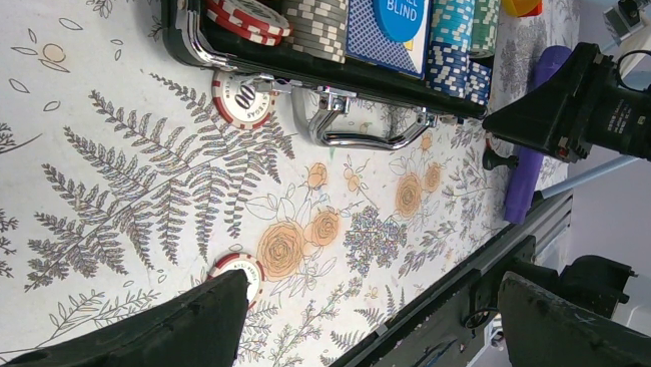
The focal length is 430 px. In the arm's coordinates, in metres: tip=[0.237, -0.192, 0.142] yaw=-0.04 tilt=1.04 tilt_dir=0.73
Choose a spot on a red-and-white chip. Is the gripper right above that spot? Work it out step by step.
Red-and-white chip: pixel (244, 259)
Where the gripper would land: (178, 223)
Gap right in the picture ≈ 0.038 m
Gap up in the picture ≈ -0.028 m
Picture right, in the arm's axes = (cos(yaw), sin(yaw)) = (cos(-0.04), sin(-0.04)) = (0.999, -0.040)
Picture up, in the arm's axes = (-sin(yaw), cos(yaw)) = (0.040, 0.999)
Move = gap right * picture right + gap up * picture up = 0.038 * (0.999, -0.040) + (-0.028) * (0.040, 0.999) = (0.037, -0.029) m
New position = tip + move = (0.237, -0.192) + (0.037, -0.029) = (0.274, -0.221) m
Distance to move = sqrt(0.037^2 + (-0.029)^2) = 0.047 m
Lined up (within 0.02 m)? 0.047 >= 0.02, so no
